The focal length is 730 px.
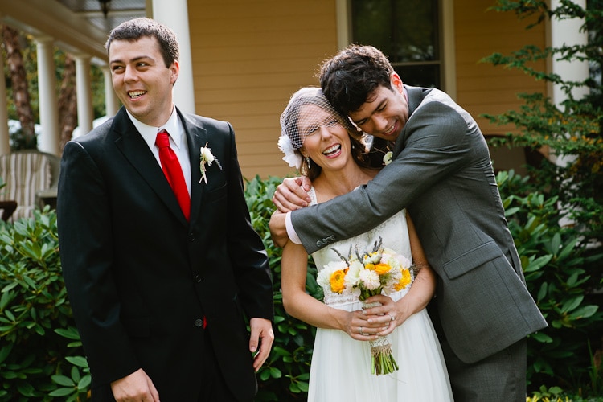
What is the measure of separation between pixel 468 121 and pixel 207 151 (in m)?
1.07

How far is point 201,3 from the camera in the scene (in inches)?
368

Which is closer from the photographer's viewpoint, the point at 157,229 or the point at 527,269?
the point at 157,229

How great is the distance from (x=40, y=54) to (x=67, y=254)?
13.9m

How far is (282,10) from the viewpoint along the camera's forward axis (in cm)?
941

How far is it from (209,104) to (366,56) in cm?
666

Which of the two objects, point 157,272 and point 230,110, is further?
point 230,110

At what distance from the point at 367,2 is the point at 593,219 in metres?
4.93

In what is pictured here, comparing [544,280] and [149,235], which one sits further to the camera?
[544,280]

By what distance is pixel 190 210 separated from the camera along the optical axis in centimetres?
282

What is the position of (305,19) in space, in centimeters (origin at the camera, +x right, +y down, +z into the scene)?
(6, -234, 935)

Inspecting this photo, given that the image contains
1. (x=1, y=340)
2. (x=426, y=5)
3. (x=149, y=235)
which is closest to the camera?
(x=149, y=235)

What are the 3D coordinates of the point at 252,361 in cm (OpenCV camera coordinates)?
(-21, 68, 309)

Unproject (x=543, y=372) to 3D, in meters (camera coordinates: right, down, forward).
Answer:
(1.66, 1.18, 5.00)

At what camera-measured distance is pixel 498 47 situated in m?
9.29

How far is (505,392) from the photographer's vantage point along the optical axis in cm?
300

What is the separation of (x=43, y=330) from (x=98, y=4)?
11.0 metres

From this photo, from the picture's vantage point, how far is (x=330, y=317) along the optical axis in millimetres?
3010

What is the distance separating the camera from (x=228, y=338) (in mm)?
2928

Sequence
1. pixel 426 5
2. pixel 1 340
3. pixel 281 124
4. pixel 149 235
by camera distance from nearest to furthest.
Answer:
1. pixel 149 235
2. pixel 281 124
3. pixel 1 340
4. pixel 426 5

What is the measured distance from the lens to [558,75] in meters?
6.23

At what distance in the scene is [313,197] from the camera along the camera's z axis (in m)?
3.14

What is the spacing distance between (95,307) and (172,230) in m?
0.40
